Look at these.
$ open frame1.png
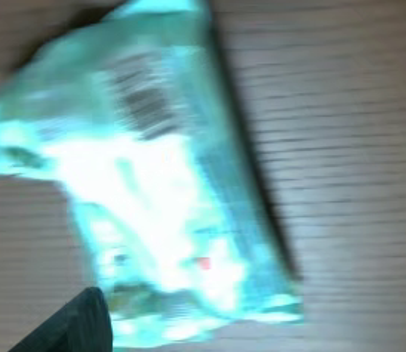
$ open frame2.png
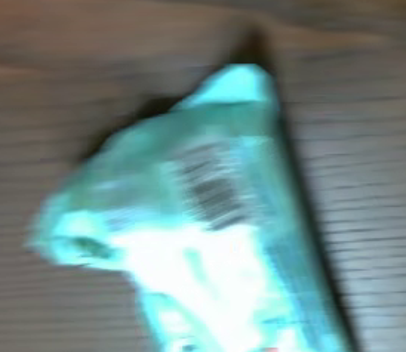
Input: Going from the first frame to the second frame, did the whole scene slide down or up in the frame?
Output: Down.
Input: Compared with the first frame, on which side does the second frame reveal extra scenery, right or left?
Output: Left.
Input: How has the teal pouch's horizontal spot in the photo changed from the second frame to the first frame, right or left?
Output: Left.
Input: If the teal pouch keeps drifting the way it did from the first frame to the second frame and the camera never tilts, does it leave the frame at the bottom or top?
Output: Bottom.
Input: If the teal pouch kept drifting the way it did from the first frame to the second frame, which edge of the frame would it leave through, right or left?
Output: Right.
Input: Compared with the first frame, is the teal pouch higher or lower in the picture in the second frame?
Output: Lower.
